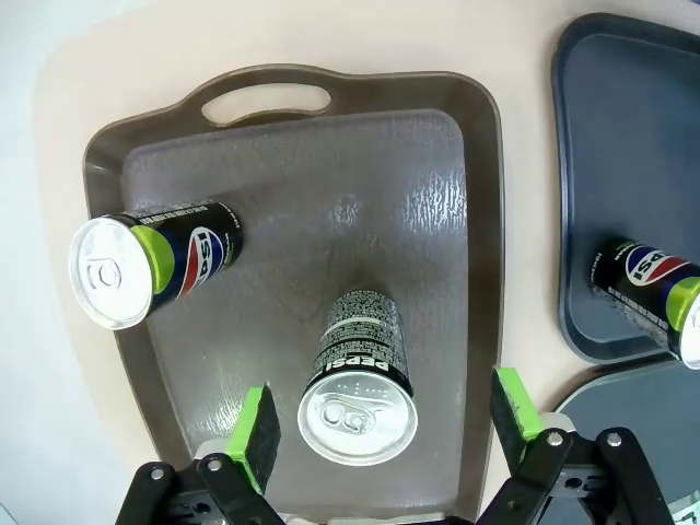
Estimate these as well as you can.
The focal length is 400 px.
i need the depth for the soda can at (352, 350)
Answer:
18.4 cm
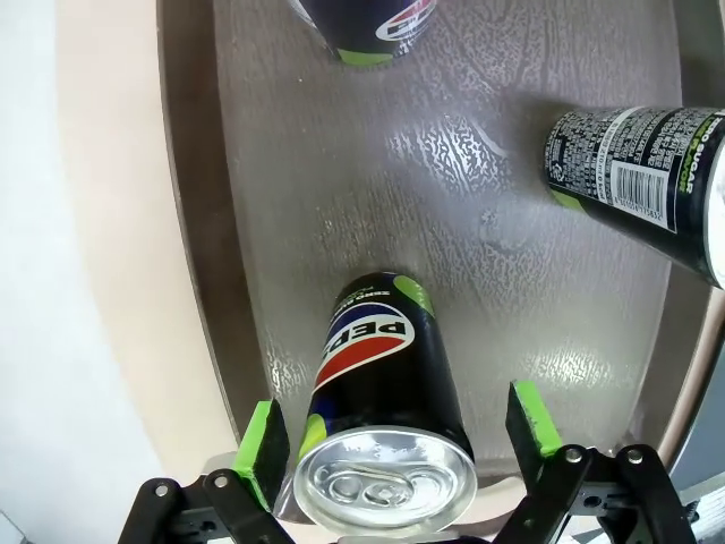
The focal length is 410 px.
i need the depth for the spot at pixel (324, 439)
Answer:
10.7 cm
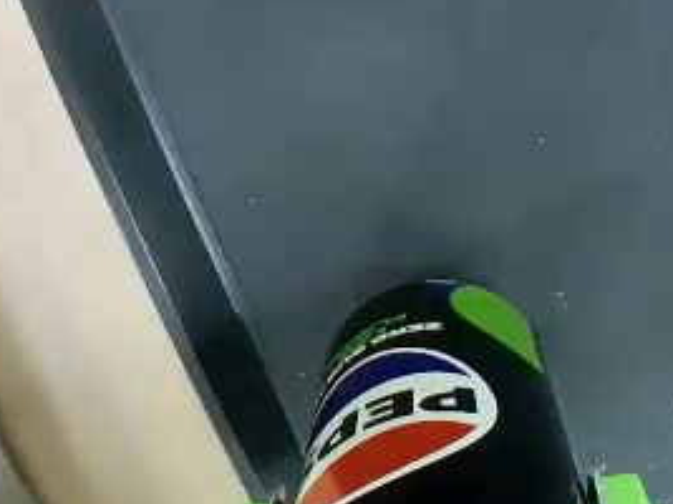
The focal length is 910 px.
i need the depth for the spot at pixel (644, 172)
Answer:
20.6 cm
